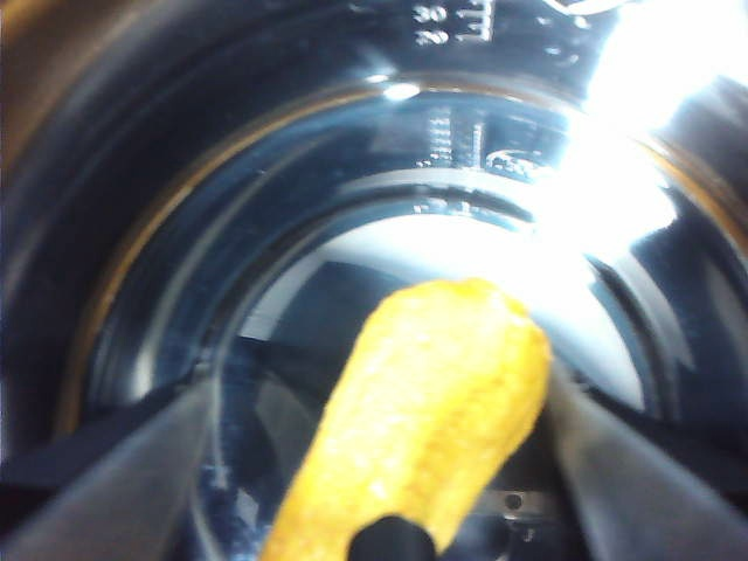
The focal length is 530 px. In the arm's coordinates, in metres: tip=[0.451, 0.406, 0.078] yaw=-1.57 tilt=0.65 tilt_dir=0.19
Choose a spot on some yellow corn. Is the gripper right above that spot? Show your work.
Yellow corn: pixel (433, 387)
Going straight down, the gripper lands at: (382, 380)
Offset right in the picture ≈ 0.014 m
Offset up in the picture ≈ -0.003 m
Picture right, in the arm's axes = (cos(yaw), sin(yaw)) = (cos(-1.57), sin(-1.57)) = (0.001, -1.000)
Picture up, in the arm's axes = (-sin(yaw), cos(yaw)) = (1.000, 0.001)
Move = offset right * picture right + offset up * picture up = 0.014 * (0.001, -1.000) + (-0.003) * (1.000, 0.001) = (-0.003, -0.014) m
New position = tip + move = (0.451, 0.406) + (-0.003, -0.014) = (0.448, 0.392) m
Distance to move = sqrt((-0.003)^2 + (-0.014)^2) = 0.014 m
Lined up (within 0.02 m)? 0.014 < 0.02, so yes
